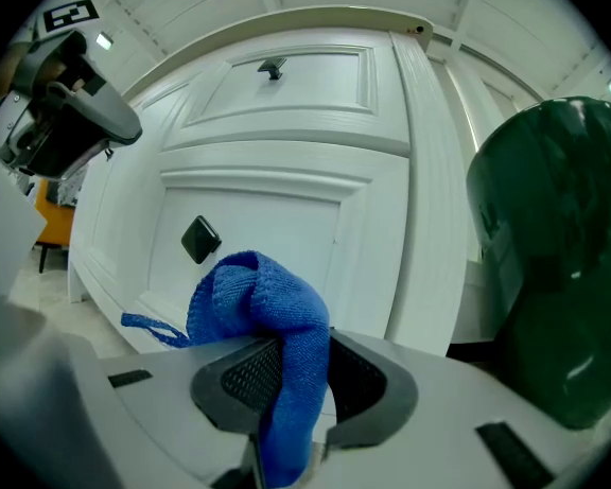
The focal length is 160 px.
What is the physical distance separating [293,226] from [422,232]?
95mm

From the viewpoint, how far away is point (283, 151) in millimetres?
124

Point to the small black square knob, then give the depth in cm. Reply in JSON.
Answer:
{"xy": [199, 239], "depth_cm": 11.2}

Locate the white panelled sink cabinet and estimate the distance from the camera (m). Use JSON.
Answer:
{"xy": [277, 205], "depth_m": 0.124}

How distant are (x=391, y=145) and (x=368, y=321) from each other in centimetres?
14.0

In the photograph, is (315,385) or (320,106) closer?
(315,385)

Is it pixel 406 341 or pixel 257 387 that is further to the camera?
pixel 406 341

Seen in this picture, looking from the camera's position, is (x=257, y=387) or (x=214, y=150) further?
(x=214, y=150)

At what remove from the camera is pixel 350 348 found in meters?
0.068

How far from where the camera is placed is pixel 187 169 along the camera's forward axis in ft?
0.463

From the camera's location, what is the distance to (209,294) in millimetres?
93

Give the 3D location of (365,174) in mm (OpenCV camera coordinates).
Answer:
(45, -53, 111)

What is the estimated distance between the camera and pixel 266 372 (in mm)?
69

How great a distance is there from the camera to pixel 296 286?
84 millimetres

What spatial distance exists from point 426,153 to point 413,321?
5.28 inches

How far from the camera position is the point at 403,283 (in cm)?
9.9

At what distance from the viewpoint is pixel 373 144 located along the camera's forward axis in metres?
0.116

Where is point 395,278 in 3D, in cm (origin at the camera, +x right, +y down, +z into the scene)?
(6.2, 2.3, 10.0)

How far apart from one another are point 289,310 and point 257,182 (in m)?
0.102
